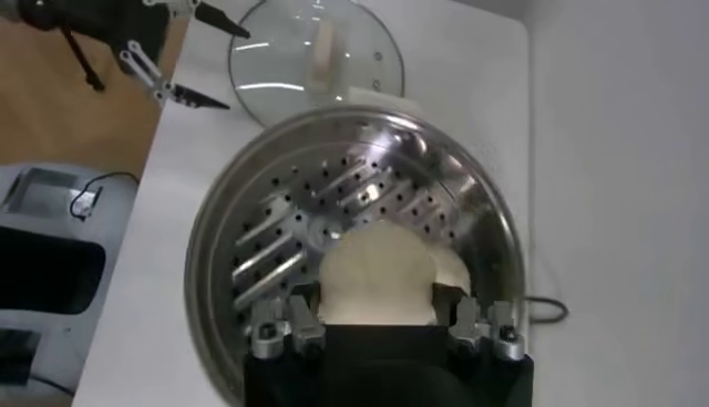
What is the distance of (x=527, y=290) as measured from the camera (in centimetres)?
57.7

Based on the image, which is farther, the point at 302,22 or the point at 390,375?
the point at 302,22

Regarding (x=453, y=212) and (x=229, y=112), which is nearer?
(x=453, y=212)

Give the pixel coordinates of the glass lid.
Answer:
(305,50)

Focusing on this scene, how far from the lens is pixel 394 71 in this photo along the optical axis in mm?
606

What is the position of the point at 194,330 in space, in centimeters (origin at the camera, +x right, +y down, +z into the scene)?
(-12.3, 9.3, 26.9)

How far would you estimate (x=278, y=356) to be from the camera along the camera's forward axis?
0.142 metres

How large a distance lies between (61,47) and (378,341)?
1.589m

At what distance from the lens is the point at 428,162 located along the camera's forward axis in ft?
1.270

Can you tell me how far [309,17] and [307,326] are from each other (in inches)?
22.79

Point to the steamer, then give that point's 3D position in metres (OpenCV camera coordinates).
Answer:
(278, 199), at (-0.082, -0.006, 0.373)

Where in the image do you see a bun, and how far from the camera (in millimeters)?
[373, 271], 221 millimeters

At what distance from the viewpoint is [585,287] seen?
1.570 feet

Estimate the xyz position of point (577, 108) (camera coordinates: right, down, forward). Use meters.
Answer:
(0.333, -0.146, 0.547)

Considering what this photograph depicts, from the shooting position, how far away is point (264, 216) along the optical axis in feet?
1.197

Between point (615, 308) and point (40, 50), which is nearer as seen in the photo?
point (615, 308)

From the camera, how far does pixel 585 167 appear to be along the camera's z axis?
51.2 centimetres

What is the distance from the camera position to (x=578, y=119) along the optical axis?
540 millimetres

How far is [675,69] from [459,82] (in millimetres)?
296

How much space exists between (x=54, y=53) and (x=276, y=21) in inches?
43.66
